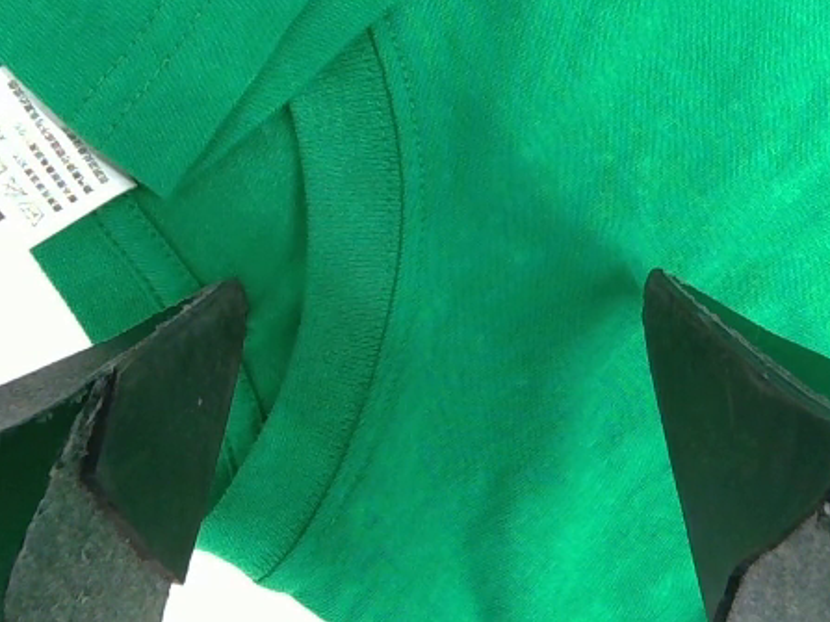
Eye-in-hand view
Query: To get my fingers lined up with the white care label, which way and how far do I move sideways? Give it in millimeters.
Result: Roughly 81 mm to the left.
Query: How far in front of the tool tip does the white care label sit along the tool axis, ignoring sideways offset? Give it in millimeters.
Result: 11 mm along the approach axis.
